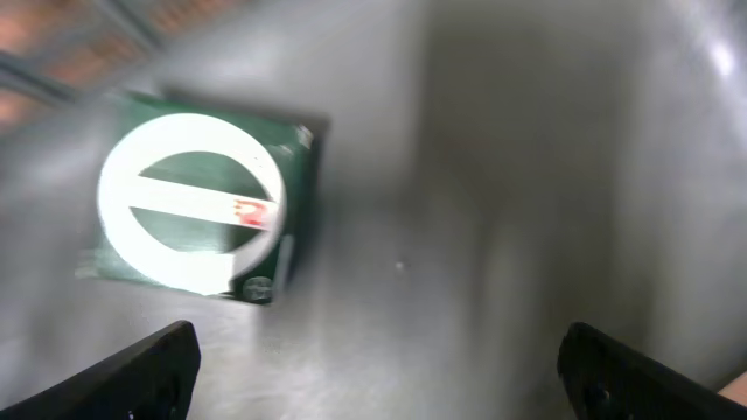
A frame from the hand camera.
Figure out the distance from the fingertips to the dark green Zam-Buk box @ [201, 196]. 7.9 centimeters.
